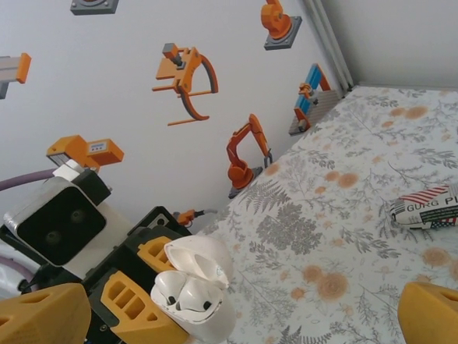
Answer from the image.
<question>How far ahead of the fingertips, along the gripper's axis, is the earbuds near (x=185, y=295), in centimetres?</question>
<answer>4.1 cm.</answer>
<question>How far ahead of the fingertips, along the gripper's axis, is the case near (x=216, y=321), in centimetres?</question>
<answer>3.9 cm.</answer>
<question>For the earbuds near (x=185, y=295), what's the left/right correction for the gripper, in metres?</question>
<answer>0.028 m left.</answer>
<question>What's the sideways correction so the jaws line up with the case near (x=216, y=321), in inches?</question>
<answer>0.5 in left.</answer>
